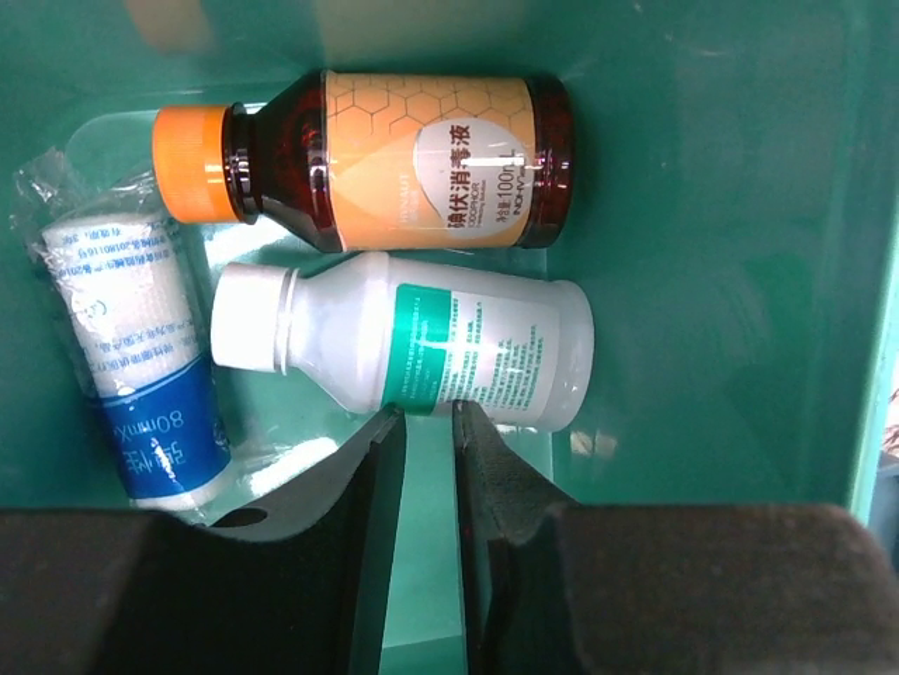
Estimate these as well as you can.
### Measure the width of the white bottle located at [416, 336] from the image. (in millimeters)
36 millimeters

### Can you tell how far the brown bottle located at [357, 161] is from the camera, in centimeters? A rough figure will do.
12 centimeters

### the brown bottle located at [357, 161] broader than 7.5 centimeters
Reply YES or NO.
NO

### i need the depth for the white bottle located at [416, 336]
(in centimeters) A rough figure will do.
13 centimeters

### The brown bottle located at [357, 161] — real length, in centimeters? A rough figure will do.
10 centimeters

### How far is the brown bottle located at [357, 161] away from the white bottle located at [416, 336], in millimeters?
42 millimeters

